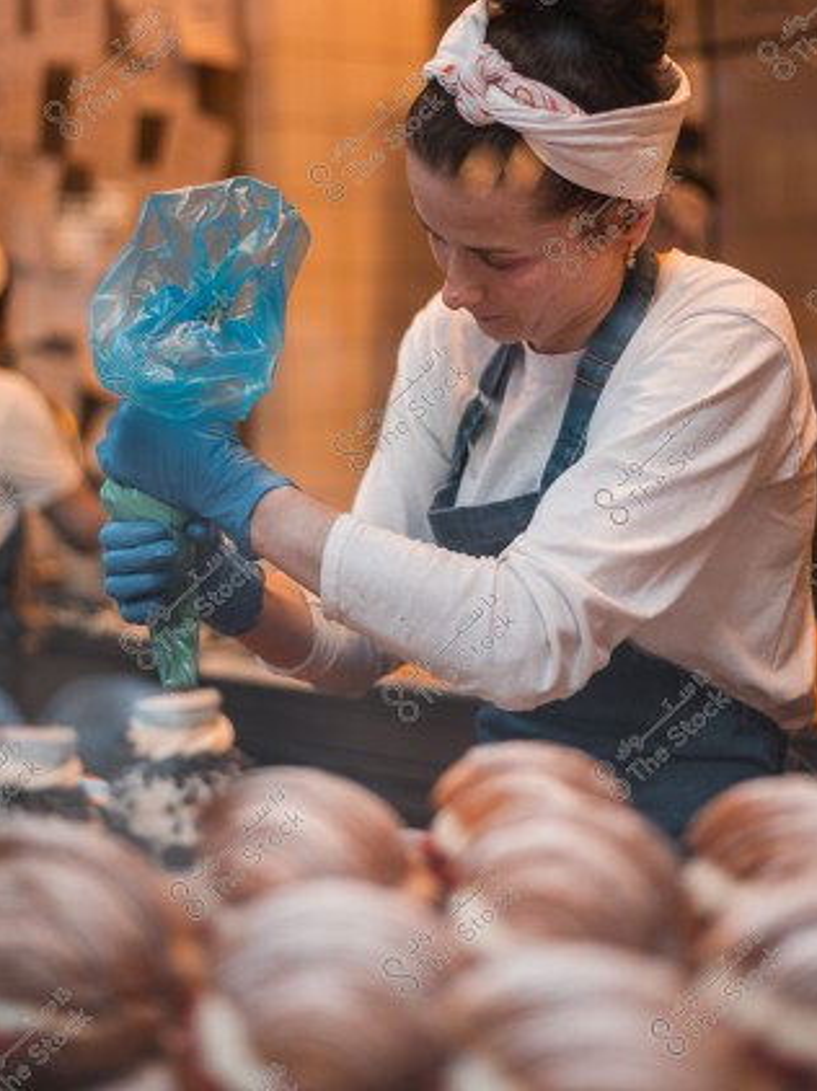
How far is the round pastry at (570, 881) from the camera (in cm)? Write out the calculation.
Endpoints: (456, 864), (681, 896)
Real span ~ 11.9 cm
Span in the image = sqrt((681 - 456)**2 + (896 - 864)**2) = 227 px
Focal length ~ 1930 px
Distance from the camera = focal length * real span / span in the image = 1930 * 11.9 / 227 = 101.2 cm
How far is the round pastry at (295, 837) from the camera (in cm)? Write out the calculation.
Endpoints: (201, 863), (413, 841)
Real span ~ 12.2 cm
Span in the image = sqrt((413 - 201)**2 + (863 - 841)**2) = 213 px
Distance from the camera = focal length * real span / span in the image = 1930 * 12.2 / 213 = 110.5 cm
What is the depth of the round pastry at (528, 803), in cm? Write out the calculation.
Endpoints: (436, 856), (605, 794)
Real span ~ 10.6 cm
Span in the image = sqrt((605 - 436)**2 + (856 - 794)**2) = 180 px
Distance from the camera = focal length * real span / span in the image = 1930 * 10.6 / 180 = 113.7 cm
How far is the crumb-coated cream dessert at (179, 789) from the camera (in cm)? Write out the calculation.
Endpoints: (211, 687), (157, 862)
Real span ~ 16.2 cm
Span in the image = sqrt((211 - 157)**2 + (862 - 687)**2) = 183 px
Distance from the camera = focal length * real span / span in the image = 1930 * 16.2 / 183 = 170.9 cm
